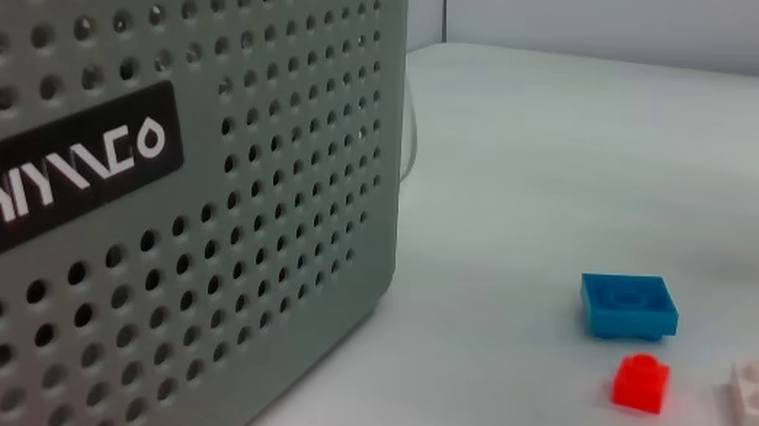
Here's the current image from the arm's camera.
1. Can I get the width of the bright red block at 641,380? Tell me briefly.
The bright red block at 641,380: about 16 mm.
